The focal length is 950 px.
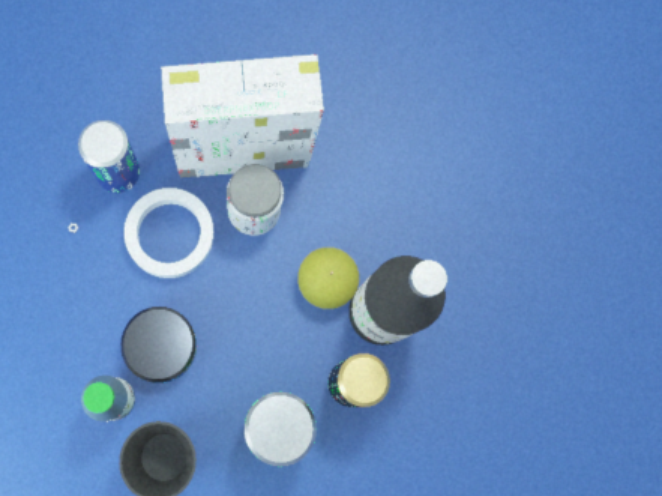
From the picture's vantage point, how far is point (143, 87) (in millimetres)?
1151

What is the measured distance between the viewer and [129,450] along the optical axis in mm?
1021

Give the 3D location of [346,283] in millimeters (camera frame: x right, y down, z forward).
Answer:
(16, 39, 1071)

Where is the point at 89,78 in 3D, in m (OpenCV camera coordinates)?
(-0.300, -0.209, 1.146)

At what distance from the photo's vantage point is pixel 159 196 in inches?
43.53

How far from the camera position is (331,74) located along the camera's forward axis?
1.175 meters

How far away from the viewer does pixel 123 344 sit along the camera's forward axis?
1.063 m

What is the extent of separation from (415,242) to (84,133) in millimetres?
411

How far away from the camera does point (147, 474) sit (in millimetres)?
1072

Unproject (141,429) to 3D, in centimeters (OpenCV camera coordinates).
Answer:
(-20.0, 19.0, 100.5)

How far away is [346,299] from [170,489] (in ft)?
0.916

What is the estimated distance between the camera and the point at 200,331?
3.636ft

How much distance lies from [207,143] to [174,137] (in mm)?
47

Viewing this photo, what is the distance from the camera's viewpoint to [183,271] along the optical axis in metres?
1.094

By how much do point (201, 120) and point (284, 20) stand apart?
12.44 inches

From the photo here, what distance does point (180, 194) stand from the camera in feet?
3.636

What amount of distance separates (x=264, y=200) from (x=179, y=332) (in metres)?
0.183
